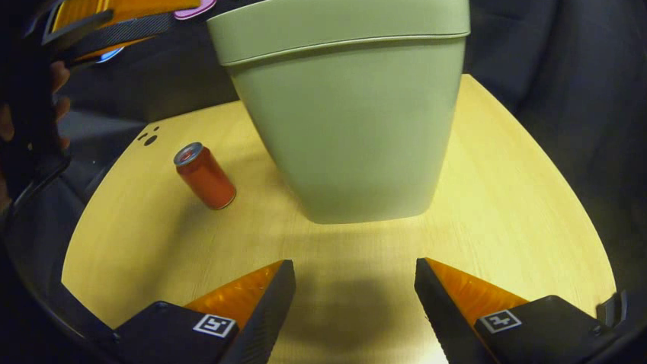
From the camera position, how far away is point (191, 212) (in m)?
0.392

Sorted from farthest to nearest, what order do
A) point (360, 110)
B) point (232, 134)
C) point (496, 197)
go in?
point (232, 134), point (496, 197), point (360, 110)

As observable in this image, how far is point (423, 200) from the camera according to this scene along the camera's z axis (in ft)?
0.853

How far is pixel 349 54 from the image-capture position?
0.438 feet

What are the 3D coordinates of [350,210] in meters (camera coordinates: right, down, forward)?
(0.031, 0.038, 0.281)

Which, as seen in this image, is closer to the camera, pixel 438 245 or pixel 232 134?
pixel 438 245

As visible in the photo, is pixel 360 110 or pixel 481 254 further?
pixel 481 254

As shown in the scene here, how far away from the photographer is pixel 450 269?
0.119m

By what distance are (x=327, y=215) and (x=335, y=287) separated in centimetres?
9.9

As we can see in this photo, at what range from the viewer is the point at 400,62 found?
0.442 feet

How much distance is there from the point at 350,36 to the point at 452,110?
10.5 centimetres

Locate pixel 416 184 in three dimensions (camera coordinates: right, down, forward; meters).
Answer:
(0.094, 0.004, 0.235)

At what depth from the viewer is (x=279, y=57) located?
0.453 feet

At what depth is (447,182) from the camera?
30.1 centimetres

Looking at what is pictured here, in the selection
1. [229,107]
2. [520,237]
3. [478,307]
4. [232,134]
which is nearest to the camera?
[478,307]

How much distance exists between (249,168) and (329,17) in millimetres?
363

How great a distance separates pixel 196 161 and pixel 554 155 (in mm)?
796

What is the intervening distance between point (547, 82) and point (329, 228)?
648 millimetres

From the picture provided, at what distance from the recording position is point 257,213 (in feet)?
1.182

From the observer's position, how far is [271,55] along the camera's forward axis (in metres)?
0.136

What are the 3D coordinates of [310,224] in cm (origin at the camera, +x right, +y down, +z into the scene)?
(-1.8, 6.5, 32.3)

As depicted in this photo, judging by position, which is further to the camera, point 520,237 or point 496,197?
point 496,197

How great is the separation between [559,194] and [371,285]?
0.299m
